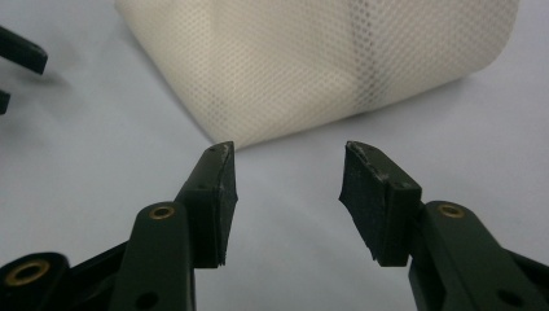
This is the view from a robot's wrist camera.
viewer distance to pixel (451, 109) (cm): 19.7
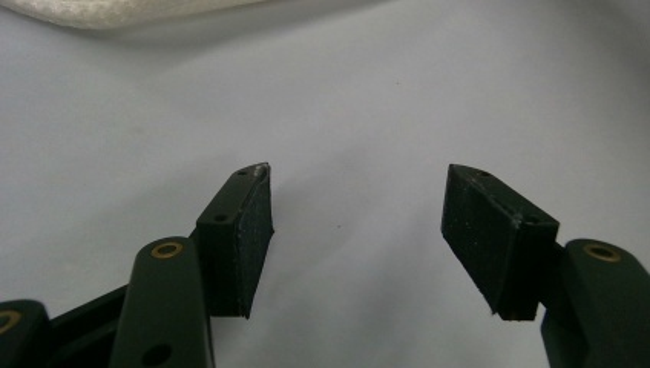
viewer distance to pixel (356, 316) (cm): 12.4
